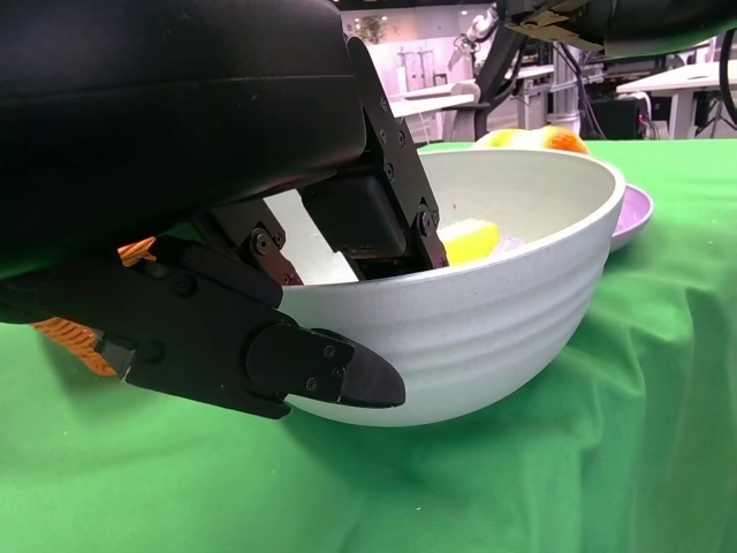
How far back from the lens is point 226,24? I need it in centimeters. No need to be exact.
Answer:
around 7cm
Which is further off, point 534,394 or point 486,212?
Answer:
point 486,212
Estimate the distance from the camera to point 714,289. I need it in centimeters. No need to be exact.
Answer:
around 27cm
